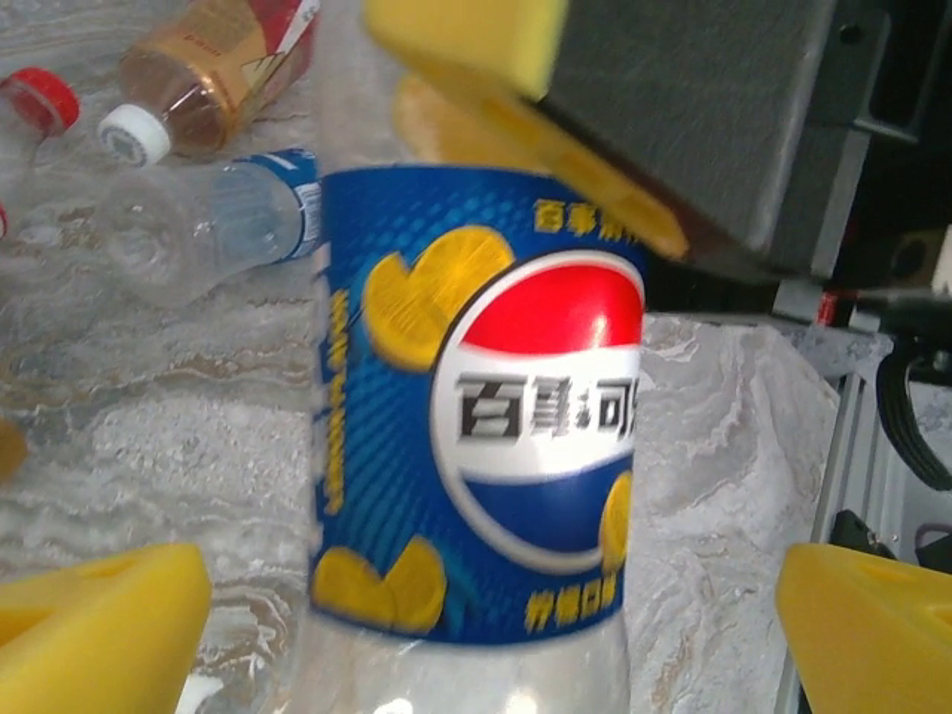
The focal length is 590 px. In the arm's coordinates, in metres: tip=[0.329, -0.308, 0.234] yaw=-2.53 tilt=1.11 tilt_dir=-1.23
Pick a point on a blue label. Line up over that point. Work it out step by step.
Blue label: at (476, 446)
Where the gripper would land: (491, 577)
Offset right in the image ≈ -0.008 m
Offset up in the image ≈ 0.017 m
Image right, in the arm's axes = (cos(yaw), sin(yaw)) = (cos(-2.53), sin(-2.53)) = (-0.819, -0.574)
Image up, in the arm's axes = (-sin(yaw), cos(yaw)) = (0.574, -0.819)
Move = offset right * image right + offset up * image up = -0.008 * (-0.819, -0.574) + 0.017 * (0.574, -0.819) = (0.016, -0.009) m
Target = tip + move = (0.329, -0.308) + (0.016, -0.009) = (0.345, -0.317) m
Length of the move = sqrt(0.016^2 + (-0.009)^2) = 0.018 m
Lined up to begin with (within 0.02 m)? 0.018 < 0.02, so yes
